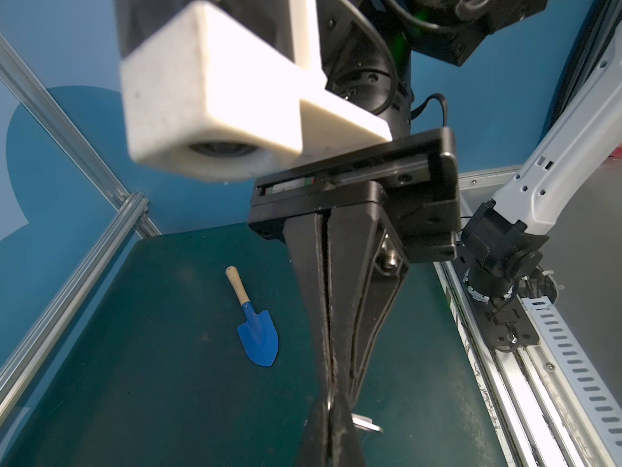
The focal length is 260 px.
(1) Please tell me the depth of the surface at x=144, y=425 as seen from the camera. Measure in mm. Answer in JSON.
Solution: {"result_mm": 384}
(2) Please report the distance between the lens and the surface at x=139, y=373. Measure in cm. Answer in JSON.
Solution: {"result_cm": 45}
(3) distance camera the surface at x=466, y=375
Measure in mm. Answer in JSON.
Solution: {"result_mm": 340}
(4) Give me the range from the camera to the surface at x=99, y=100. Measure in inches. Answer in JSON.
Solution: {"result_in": 22}
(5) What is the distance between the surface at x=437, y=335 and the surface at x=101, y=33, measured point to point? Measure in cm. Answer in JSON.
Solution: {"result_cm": 72}
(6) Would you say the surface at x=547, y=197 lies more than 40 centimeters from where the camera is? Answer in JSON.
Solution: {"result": false}
